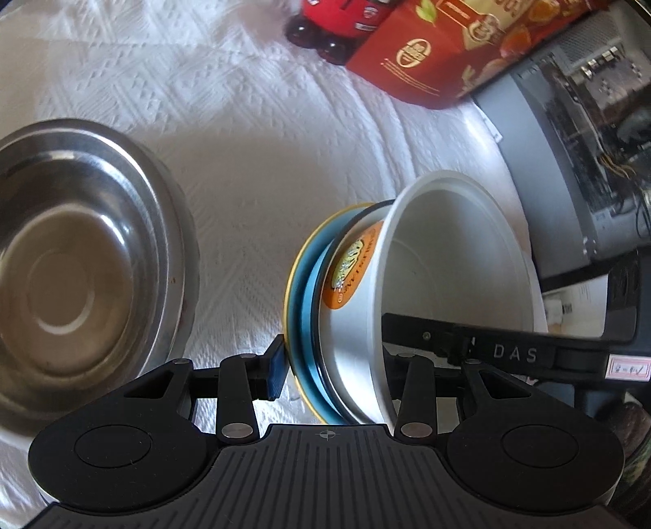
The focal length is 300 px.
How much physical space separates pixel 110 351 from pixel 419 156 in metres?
0.35

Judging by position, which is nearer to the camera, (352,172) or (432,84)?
(352,172)

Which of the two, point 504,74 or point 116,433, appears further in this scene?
point 504,74

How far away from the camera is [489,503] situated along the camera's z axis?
37 millimetres

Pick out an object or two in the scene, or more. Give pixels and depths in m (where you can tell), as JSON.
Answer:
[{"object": "blue plate", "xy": [305, 301]}, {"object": "white bowl", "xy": [455, 260], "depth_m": 0.165}, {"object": "big steel bowl", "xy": [81, 260], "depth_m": 0.144}]

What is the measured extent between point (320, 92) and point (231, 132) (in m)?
0.12

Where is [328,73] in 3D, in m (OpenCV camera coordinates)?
(0.001, -0.222, 0.296)

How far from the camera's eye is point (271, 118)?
0.25 m

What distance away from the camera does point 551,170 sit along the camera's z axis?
32.4 cm

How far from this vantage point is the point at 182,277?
0.13 metres

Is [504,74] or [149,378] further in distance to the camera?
[504,74]

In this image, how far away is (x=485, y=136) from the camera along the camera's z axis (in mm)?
391

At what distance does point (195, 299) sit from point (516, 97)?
502 mm

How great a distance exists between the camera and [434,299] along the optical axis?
0.18m

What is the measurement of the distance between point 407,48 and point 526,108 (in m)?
0.22

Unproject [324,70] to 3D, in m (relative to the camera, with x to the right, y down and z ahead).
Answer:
(-0.004, -0.224, 0.294)

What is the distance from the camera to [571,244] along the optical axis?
0.998 ft

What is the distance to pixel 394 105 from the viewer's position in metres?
0.34
